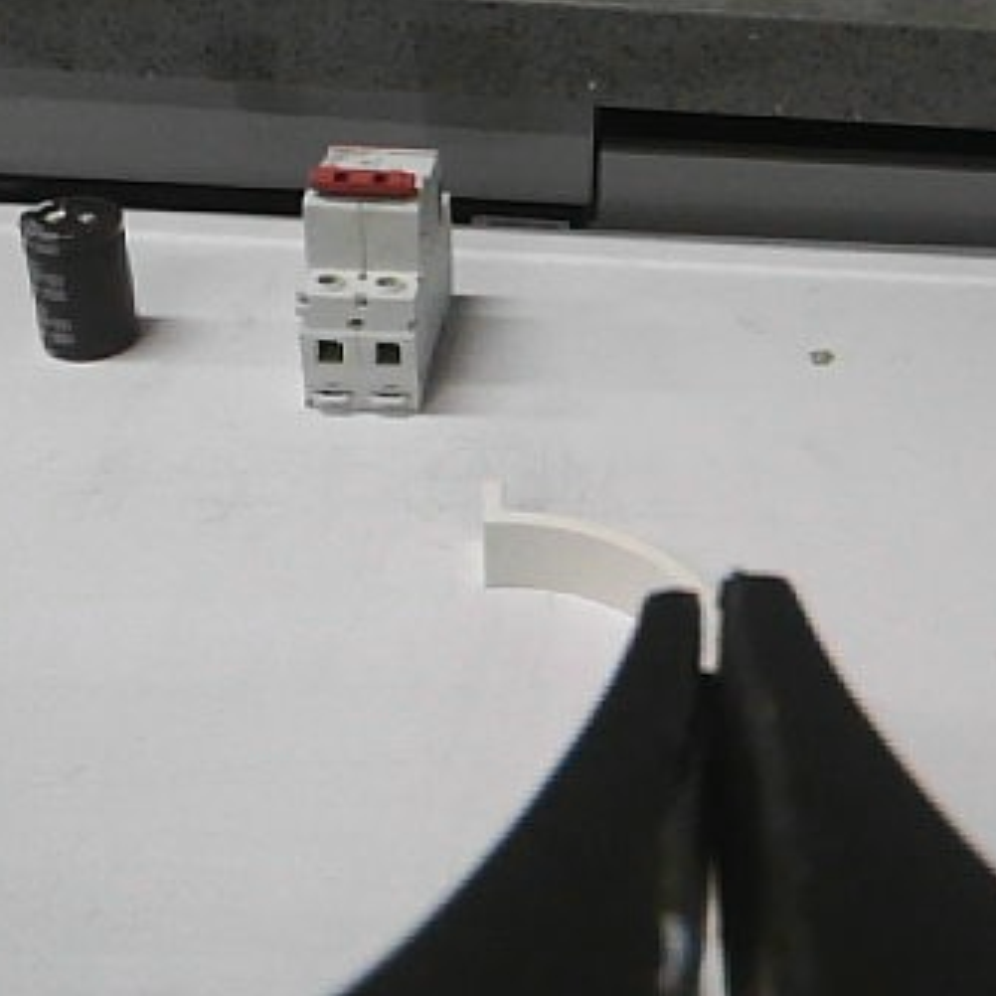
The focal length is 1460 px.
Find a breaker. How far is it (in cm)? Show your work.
Pixel: (377, 225)
Edge pixels: (368, 409), (381, 150)
Span in the image = √((381 - 368)² + (409 - 150)²) = 259 px
Physical span ≈ 8.2 cm
Depth = focal length · physical span / span in the image = 1460 · 8.2 / 259 = 46.2 cm
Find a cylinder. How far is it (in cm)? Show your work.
Pixel: (73, 240)
Edge pixels: (67, 197), (92, 359)
Span in the image = √((92 - 67)² + (359 - 197)²) = 164 px
Physical span ≈ 5.3 cm
Depth = focal length · physical span / span in the image = 1460 · 5.3 / 164 = 47.2 cm
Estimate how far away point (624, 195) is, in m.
0.587
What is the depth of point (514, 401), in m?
0.479
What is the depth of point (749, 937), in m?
0.095
